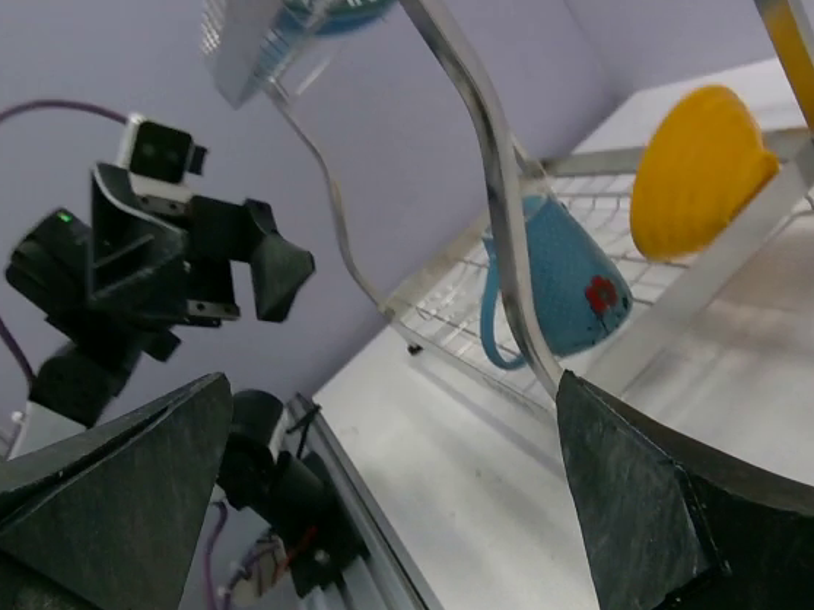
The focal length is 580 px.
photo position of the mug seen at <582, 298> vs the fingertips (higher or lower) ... higher
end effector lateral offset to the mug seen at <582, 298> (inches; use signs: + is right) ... +4.8
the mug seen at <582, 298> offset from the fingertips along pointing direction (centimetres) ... 18.5
